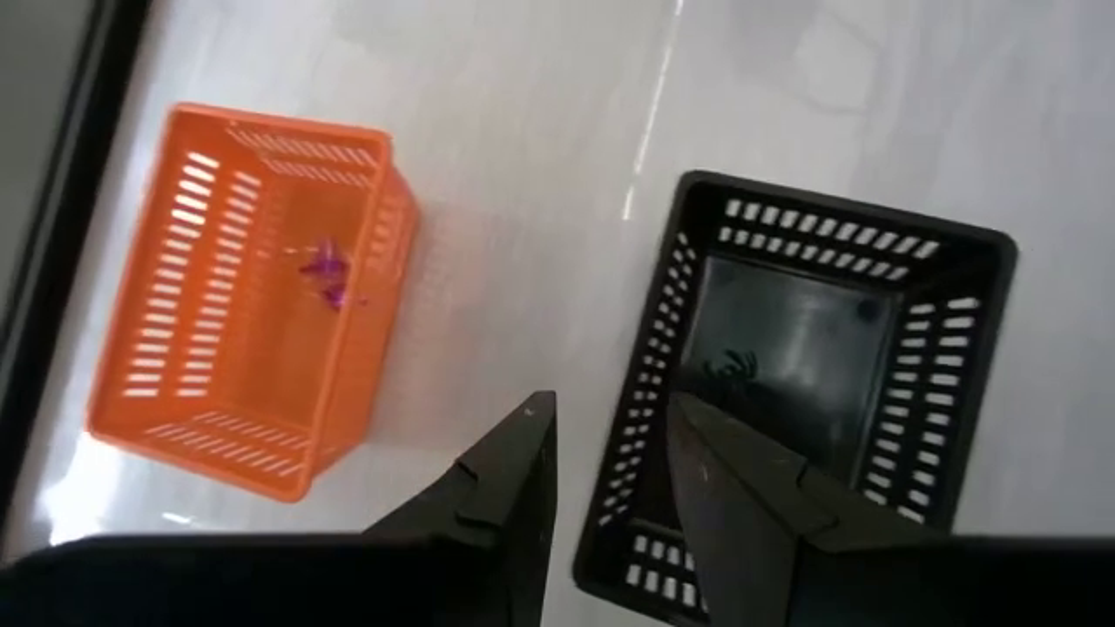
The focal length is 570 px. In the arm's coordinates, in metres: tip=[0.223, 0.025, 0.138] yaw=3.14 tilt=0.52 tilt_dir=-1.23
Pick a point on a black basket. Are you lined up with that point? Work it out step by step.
Black basket: at (823, 310)
Going straight down, the gripper lands at: (643, 410)
Gap right in the picture ≈ 0.075 m
Gap up in the picture ≈ 0.041 m
Picture right, in the arm's axes = (cos(yaw), sin(yaw)) = (cos(3.14), sin(3.14)) = (-1.000, 0.002)
Picture up, in the arm's axes = (-sin(yaw), cos(yaw)) = (-0.002, -1.000)
Move = gap right × picture right + gap up × picture up = 0.075 × (-1.000, 0.002) + 0.041 × (-0.002, -1.000) = (-0.075, -0.041) m
Goal = tip + move = (0.223, 0.025) + (-0.075, -0.041) = (0.148, -0.016) m
Distance to move = √((-0.075)² + (-0.041)²) = 0.085 m
Lined up (within 0.02 m)? 0.085 ≥ 0.02, so no
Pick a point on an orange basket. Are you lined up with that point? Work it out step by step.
Orange basket: at (256, 302)
Going straight down, the gripper lands at: (643, 410)
Gap right in the picture ≈ -0.202 m
Gap up in the picture ≈ 0.056 m
Picture right, in the arm's axes = (cos(yaw), sin(yaw)) = (cos(3.14), sin(3.14)) = (-1.000, 0.002)
Picture up, in the arm's axes = (-sin(yaw), cos(yaw)) = (-0.002, -1.000)
Move = gap right × picture right + gap up × picture up = -0.202 × (-1.000, 0.002) + 0.056 × (-0.002, -1.000) = (0.202, -0.056) m
Goal = tip + move = (0.223, 0.025) + (0.202, -0.056) = (0.425, -0.031) m
Distance to move = √(0.202² + (-0.056)²) = 0.210 m
Lined up (within 0.02 m)? 0.210 ≥ 0.02, so no
